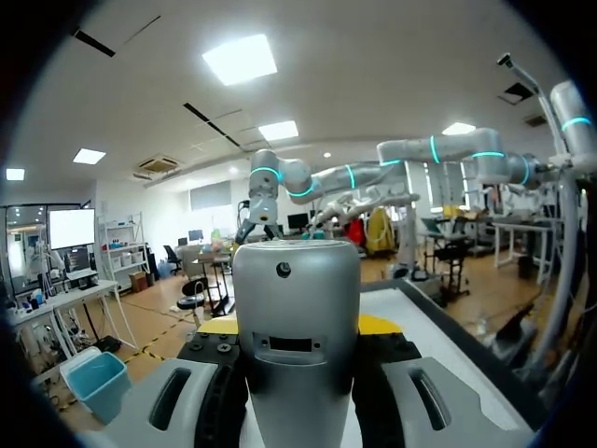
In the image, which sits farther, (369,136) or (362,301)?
(369,136)

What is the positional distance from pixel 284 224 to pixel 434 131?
417.5cm

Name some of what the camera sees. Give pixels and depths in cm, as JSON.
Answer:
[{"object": "probe", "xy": [297, 346], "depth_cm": 6.6}]

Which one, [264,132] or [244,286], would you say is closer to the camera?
[244,286]

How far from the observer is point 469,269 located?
7.640 ft

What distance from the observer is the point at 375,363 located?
56 mm

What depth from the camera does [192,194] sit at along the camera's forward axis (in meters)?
4.86

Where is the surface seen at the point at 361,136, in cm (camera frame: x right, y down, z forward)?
(121.0, -195.2, 364.8)

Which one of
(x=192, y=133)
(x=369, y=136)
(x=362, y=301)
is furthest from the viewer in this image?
(x=369, y=136)

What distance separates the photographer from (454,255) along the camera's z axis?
1.88m

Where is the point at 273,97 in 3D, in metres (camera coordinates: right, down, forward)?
(-0.373, -1.695, 2.081)

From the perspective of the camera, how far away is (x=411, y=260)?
2.08m

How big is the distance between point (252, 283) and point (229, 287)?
3415 millimetres

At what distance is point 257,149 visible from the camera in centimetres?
386.3

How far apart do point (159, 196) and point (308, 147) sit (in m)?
4.21

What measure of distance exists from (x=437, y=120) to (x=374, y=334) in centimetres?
408.1

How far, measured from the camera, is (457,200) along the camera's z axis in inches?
145.57

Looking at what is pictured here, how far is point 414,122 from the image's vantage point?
282.2 centimetres
